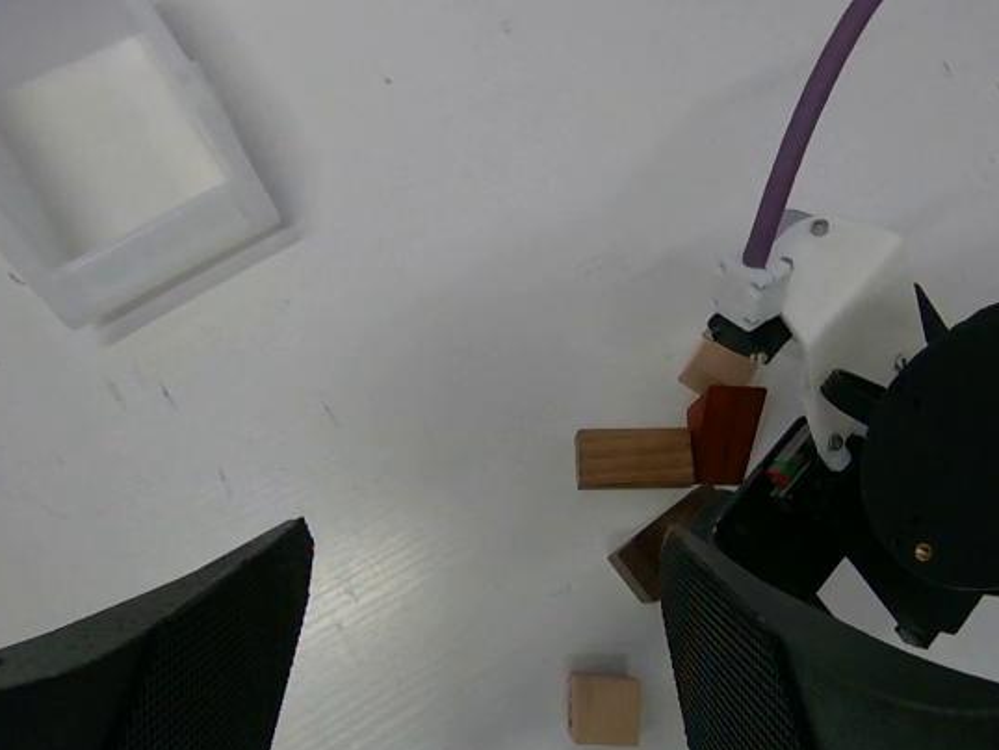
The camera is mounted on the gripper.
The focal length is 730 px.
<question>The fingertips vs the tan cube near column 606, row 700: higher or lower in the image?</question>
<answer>higher</answer>
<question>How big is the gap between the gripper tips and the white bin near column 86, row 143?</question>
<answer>404 mm</answer>
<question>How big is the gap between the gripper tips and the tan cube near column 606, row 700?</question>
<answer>214 mm</answer>
